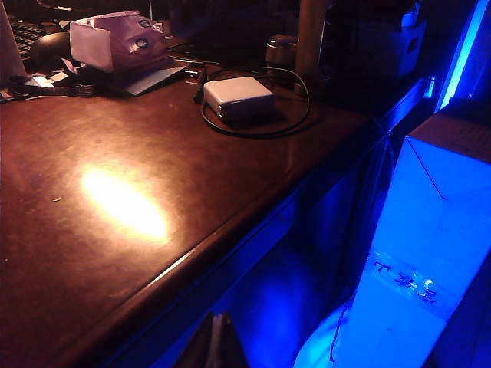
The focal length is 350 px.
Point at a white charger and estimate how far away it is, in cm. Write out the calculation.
Location: (241, 97)
Opposite edges: (206, 102), (272, 93)
Span in the image = sqrt((272 - 206)^2 + (102 - 93)^2) = 67 px
True span ≈ 9.4 cm
Distance from the camera = focal length * true span / span in the image = 350 * 9.4 / 67 = 49.1 cm
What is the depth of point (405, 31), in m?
0.53
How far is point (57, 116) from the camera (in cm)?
47.7
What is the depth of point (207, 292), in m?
0.27
